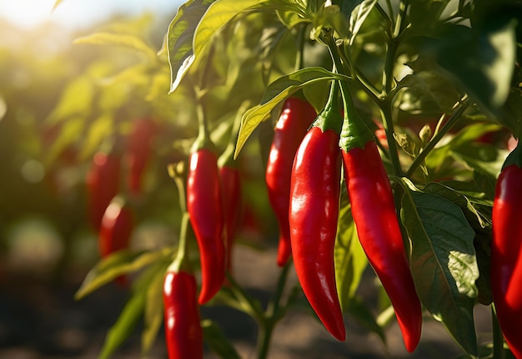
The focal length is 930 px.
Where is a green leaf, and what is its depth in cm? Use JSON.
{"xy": [443, 261], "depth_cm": 43.6}
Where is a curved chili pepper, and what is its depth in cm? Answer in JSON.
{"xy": [319, 214], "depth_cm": 45.6}
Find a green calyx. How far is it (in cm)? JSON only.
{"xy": [353, 124], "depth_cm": 46.3}
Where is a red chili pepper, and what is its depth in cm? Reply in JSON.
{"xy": [379, 219], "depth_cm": 44.8}
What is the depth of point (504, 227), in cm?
42.1
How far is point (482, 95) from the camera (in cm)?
35.6
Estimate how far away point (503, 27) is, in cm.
38.0
